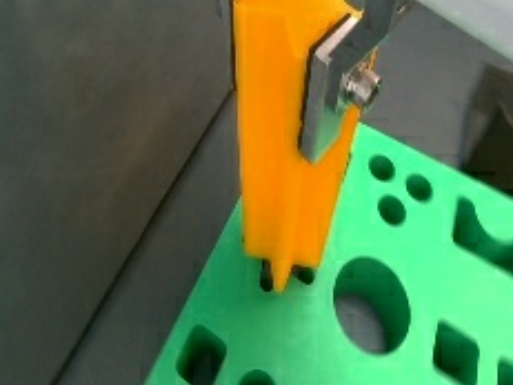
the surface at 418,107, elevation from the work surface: 0.0 cm
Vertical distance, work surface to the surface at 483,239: 4.2 cm
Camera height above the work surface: 27.9 cm
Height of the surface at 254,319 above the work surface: 5.0 cm
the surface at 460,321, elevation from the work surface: 5.0 cm
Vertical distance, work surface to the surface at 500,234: 5.0 cm
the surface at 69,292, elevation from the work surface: 2.4 cm
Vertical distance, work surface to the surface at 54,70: 9.9 cm
